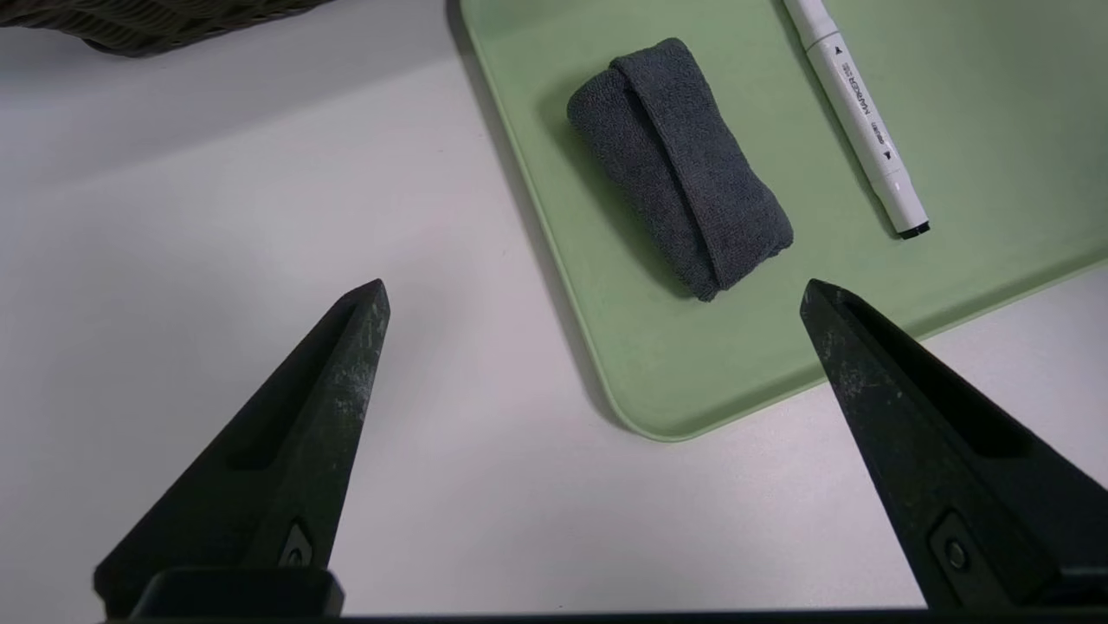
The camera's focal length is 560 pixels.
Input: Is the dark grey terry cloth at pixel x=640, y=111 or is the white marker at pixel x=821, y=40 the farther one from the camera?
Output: The white marker
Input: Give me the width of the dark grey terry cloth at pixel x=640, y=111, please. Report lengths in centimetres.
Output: About 5.7 centimetres
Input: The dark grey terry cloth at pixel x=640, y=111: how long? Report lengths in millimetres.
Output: About 114 millimetres
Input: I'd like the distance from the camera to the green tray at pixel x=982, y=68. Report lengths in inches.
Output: About 12.6 inches
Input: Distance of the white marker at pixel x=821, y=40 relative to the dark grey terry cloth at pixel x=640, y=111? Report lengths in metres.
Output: About 0.123 metres
